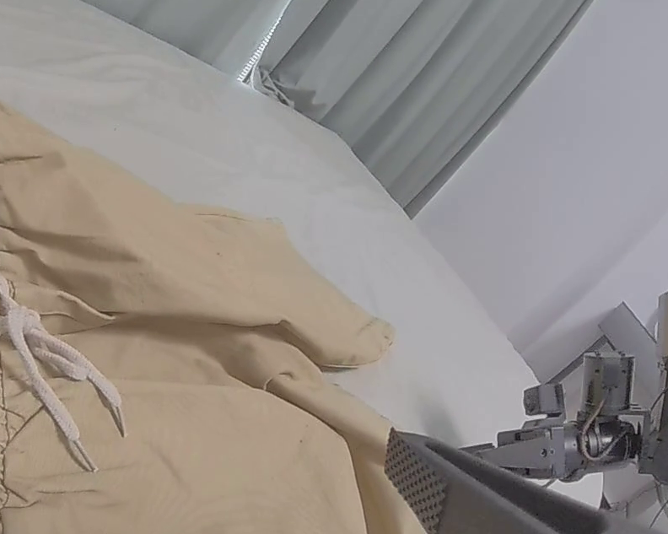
**Question:** Is the spot at column 28, row 246 or the spot at column 8, row 493 the nearer one?
**Answer:** The spot at column 8, row 493

**Question:** Determine whether the spot at column 525, row 24 or the spot at column 126, row 350 is closer to the camera.
**Answer:** The spot at column 126, row 350

**Question:** What's the 3D distance the spot at column 29, row 218 to the spot at column 412, row 109?
**Answer:** Approx. 184.7 cm

**Question:** Which is farther away in this picture, the spot at column 412, row 109 or the spot at column 460, row 225?
**Answer:** The spot at column 460, row 225

**Question:** Along the viewing direction, how far away is the spot at column 29, row 218?
**Answer:** Approx. 20.6 cm

